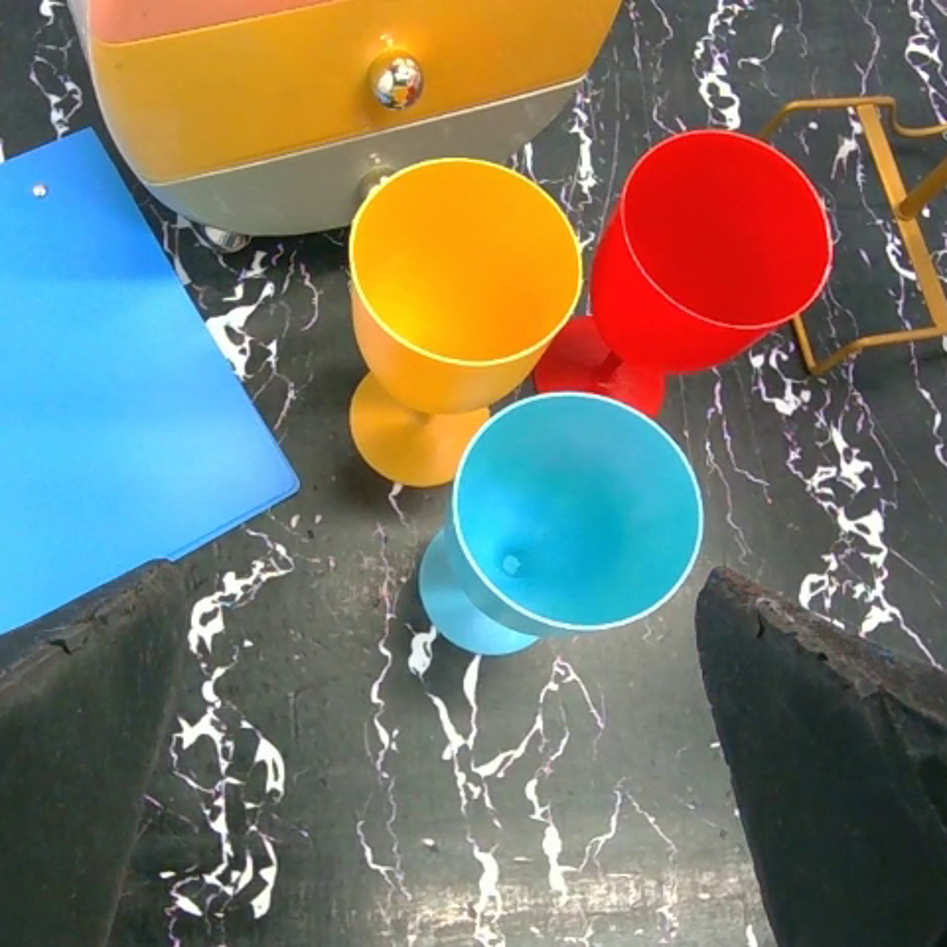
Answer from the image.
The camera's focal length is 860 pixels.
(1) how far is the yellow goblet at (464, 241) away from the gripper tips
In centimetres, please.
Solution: 22.9 centimetres
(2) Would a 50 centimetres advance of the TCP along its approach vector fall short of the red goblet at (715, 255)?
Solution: no
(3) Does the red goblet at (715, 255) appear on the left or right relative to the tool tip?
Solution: right
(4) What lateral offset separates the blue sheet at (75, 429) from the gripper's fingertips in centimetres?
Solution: 18.7 centimetres to the left
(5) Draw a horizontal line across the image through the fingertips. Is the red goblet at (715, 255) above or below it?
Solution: above
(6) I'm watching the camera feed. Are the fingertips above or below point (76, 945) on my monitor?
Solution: above
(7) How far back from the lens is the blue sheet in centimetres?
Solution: 42.7 centimetres
